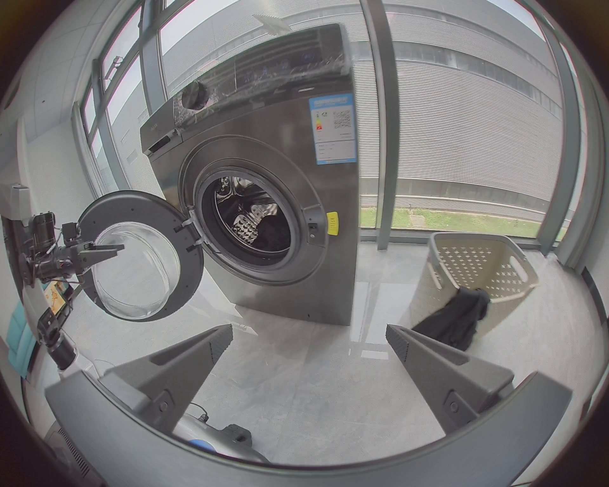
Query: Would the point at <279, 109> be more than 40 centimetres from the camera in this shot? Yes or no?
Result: No
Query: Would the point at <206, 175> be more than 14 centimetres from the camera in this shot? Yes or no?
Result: Yes
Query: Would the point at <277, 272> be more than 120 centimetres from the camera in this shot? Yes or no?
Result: No
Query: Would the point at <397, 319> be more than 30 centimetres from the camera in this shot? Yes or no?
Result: Yes
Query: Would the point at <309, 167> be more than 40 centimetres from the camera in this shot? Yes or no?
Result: No
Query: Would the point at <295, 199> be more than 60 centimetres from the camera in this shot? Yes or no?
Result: No
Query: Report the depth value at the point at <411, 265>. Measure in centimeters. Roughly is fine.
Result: 80 centimetres
